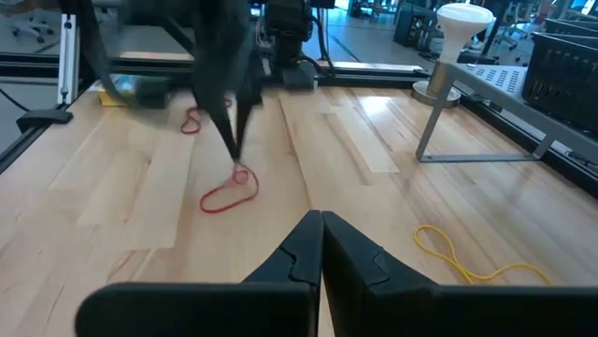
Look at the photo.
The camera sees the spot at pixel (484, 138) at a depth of 20.4 inches.
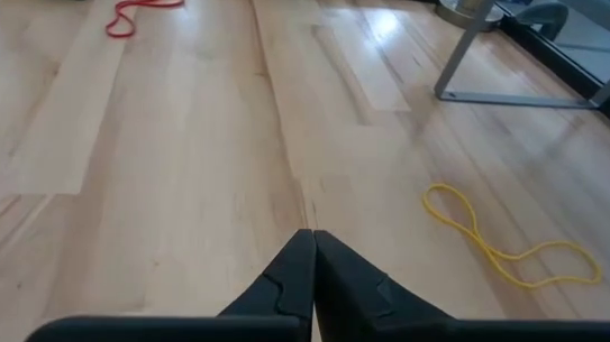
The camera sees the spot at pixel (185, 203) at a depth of 9.0 inches.
